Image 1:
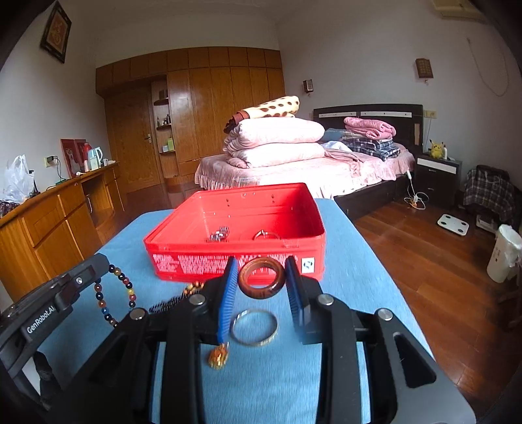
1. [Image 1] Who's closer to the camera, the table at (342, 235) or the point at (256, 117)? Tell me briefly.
The table at (342, 235).
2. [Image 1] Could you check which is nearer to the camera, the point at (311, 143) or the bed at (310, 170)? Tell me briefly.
The bed at (310, 170) is the nearer one.
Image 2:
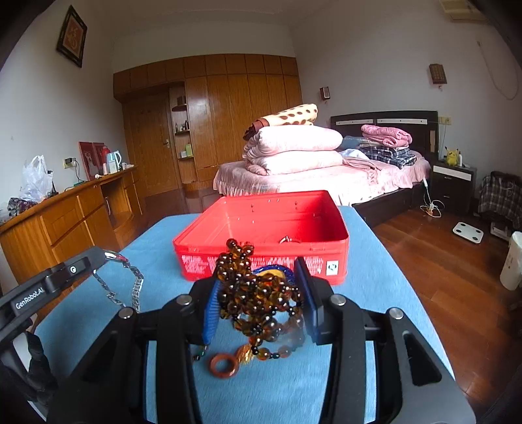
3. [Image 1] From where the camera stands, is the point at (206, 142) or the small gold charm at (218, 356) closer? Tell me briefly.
The closer one is the small gold charm at (218, 356).
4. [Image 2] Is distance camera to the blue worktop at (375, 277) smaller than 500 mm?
Yes
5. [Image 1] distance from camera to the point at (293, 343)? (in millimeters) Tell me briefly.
Close to 162 mm.
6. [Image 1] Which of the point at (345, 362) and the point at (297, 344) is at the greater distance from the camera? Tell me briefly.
The point at (297, 344) lies farther out.
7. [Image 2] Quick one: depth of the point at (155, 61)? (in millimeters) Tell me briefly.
Roughly 2395 mm.
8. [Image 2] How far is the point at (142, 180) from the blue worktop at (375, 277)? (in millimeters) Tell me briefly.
About 4175 mm.
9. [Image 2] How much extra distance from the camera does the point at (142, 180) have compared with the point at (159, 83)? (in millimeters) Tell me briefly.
About 874 mm further away.
